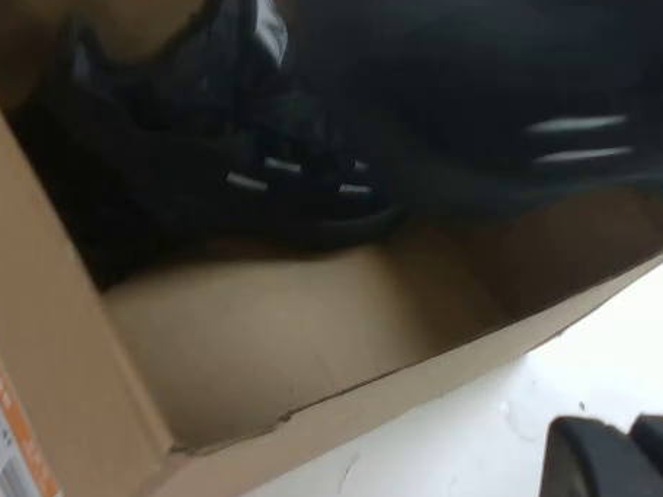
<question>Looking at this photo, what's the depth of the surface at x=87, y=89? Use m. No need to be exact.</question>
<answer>0.32 m</answer>
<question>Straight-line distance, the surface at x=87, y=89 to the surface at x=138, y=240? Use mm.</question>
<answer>71 mm</answer>
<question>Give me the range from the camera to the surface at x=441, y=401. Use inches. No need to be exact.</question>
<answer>17 in</answer>
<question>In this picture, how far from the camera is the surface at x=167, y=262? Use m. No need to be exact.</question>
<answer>0.39 m</answer>
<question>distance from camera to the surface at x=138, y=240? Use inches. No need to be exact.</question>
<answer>14 in</answer>
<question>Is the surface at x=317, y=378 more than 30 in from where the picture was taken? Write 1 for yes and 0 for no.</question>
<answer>0</answer>
